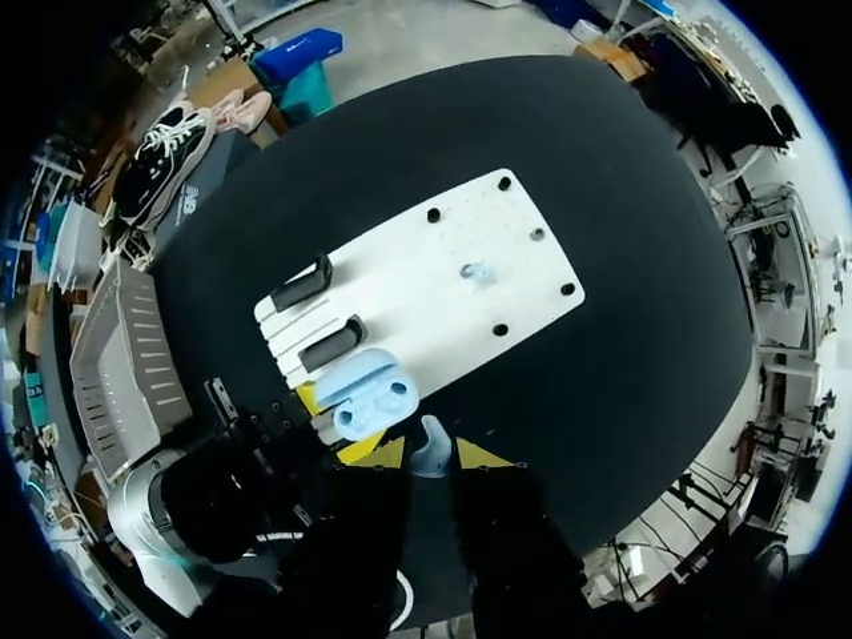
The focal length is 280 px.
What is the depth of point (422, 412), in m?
0.258
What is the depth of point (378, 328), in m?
0.246
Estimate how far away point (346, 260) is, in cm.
24.4
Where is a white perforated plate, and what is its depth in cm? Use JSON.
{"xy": [397, 278], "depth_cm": 24.6}
